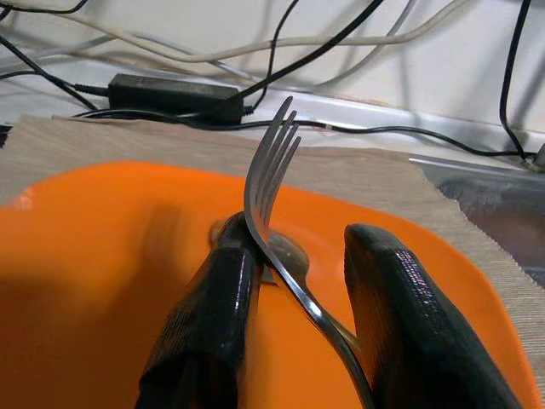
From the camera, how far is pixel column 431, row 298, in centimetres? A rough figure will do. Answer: Its depth is about 6 centimetres.
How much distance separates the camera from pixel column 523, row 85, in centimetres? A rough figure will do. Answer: Maybe 46 centimetres.
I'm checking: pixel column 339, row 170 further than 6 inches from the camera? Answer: yes
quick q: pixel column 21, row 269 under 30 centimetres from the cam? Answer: yes
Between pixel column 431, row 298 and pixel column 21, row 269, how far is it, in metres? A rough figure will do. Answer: It's about 0.16 metres.
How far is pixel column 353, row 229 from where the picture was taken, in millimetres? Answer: 92 millimetres.
